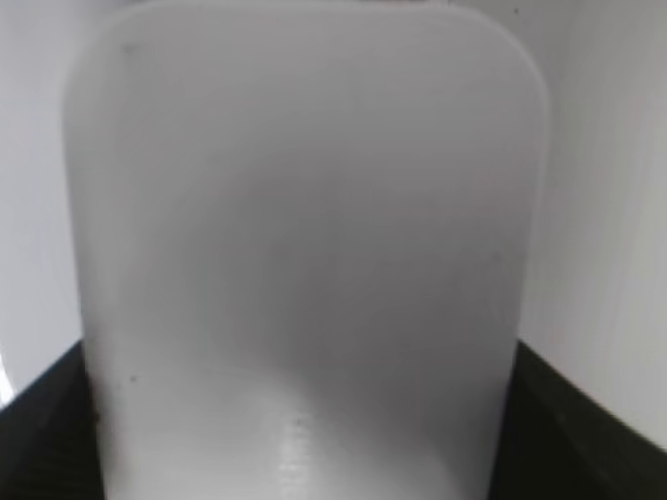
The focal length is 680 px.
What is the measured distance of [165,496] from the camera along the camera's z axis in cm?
11.4

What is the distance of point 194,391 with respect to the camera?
10.6 centimetres

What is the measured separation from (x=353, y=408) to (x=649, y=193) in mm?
115

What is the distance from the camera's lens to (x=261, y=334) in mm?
103

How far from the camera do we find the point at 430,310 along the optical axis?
4.18 inches

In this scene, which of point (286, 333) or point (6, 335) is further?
point (6, 335)

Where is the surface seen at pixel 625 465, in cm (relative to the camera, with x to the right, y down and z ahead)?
(3.2, 2.4, 7.8)

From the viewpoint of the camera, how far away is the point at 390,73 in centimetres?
9.3

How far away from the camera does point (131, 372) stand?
0.343ft

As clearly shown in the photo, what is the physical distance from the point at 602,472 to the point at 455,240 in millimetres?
39

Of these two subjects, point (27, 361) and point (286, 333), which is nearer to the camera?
point (286, 333)

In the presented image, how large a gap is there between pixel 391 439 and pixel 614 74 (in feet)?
0.354

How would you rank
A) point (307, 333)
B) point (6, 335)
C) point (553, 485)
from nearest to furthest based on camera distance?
point (553, 485) < point (307, 333) < point (6, 335)

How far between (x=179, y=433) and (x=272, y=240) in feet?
0.118

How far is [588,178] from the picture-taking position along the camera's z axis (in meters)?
0.181

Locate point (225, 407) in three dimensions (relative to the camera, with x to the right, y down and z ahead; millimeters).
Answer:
(-17, 25, 107)

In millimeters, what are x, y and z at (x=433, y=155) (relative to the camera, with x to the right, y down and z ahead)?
(14, -13, 98)

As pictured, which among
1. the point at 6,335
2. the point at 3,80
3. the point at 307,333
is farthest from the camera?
the point at 6,335

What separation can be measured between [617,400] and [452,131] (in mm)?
154

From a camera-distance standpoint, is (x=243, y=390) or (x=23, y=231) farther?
(x=23, y=231)

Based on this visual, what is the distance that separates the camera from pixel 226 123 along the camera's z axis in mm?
93

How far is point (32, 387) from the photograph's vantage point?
0.095m
